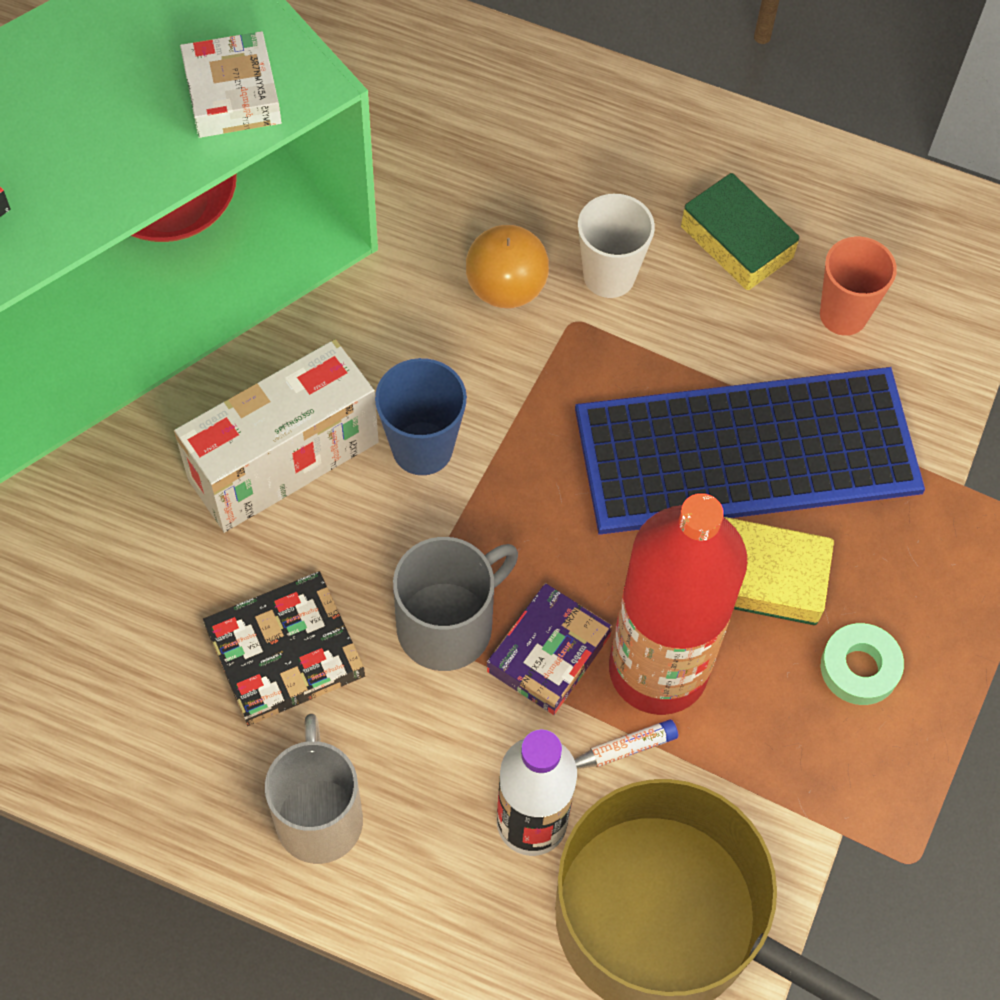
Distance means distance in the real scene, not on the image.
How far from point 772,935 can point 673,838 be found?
11.2 centimetres

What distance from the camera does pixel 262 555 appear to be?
164.7cm

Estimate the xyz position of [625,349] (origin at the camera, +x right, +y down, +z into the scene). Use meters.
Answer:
(0.119, -0.143, 1.749)

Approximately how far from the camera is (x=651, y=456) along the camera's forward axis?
5.523 feet

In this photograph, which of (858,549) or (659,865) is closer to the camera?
(659,865)

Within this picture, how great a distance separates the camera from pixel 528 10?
3.075m

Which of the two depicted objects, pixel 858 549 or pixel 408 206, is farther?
pixel 408 206

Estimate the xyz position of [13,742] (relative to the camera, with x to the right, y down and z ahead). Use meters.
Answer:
(-0.413, 0.206, 1.565)

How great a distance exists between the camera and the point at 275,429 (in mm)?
1591

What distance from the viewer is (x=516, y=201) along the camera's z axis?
1821mm

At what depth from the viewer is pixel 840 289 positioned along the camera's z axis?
1685mm

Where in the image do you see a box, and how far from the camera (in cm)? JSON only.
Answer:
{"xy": [230, 84], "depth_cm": 153.9}

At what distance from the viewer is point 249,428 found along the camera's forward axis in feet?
5.221

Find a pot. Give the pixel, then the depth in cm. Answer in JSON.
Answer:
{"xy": [673, 898], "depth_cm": 151.6}

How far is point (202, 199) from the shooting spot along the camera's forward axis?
70.86 inches

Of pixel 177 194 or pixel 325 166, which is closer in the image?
pixel 177 194

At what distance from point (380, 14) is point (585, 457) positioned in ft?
1.841

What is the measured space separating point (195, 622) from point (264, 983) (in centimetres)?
90.6

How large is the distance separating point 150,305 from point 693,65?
1.532 metres
